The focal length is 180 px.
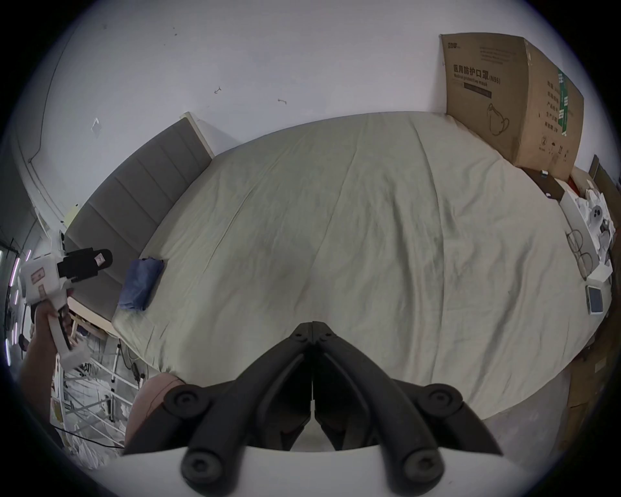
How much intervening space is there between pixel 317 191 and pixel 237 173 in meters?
0.419

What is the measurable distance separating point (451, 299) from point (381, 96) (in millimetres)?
1019

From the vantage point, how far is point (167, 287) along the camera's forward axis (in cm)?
39.7

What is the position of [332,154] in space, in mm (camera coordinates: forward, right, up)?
(538, 71, 303)

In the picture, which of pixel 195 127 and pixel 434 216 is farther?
pixel 195 127

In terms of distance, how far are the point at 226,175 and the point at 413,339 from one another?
0.822 m

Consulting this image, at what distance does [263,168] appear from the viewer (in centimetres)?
61.7

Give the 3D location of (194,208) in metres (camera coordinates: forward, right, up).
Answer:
(0.612, -0.450, 0.158)

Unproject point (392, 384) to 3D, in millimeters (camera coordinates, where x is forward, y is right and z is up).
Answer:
(52, 31, -50)

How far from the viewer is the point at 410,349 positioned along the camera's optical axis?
193 mm

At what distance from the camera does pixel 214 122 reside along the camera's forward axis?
870mm

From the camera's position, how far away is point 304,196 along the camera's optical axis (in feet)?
1.424

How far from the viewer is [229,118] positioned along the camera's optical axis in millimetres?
858

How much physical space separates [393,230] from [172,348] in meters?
0.510

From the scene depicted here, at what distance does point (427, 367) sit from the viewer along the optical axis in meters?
0.172

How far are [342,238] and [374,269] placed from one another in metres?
0.084

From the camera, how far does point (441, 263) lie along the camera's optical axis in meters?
0.246

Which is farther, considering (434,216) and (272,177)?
(272,177)

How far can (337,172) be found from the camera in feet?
1.516

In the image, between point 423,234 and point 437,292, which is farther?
point 423,234

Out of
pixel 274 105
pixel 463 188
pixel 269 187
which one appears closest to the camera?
pixel 463 188

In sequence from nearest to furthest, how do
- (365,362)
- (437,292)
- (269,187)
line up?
(365,362) → (437,292) → (269,187)

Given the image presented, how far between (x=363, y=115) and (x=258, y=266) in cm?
92.2
